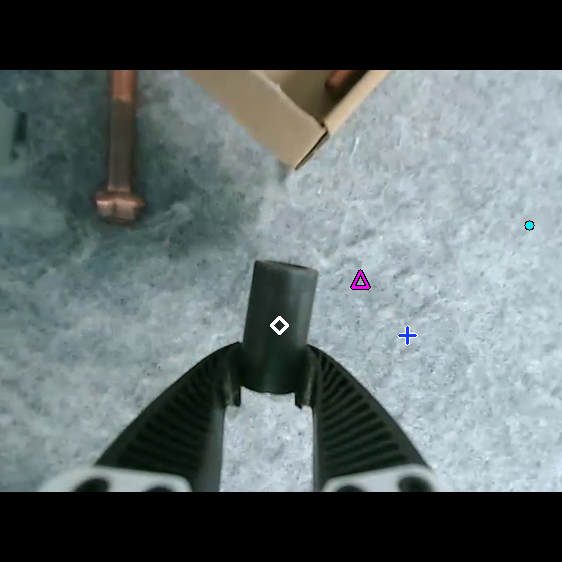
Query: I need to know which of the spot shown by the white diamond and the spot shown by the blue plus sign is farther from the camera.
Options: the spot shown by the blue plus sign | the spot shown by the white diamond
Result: the spot shown by the blue plus sign
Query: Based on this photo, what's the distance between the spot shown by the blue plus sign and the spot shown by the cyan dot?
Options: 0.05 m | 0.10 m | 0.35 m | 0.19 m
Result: 0.10 m
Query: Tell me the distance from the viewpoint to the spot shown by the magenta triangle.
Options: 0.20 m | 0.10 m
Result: 0.20 m
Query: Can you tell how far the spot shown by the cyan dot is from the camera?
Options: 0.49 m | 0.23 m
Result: 0.23 m
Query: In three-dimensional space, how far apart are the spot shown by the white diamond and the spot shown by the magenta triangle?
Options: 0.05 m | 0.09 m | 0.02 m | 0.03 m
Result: 0.09 m
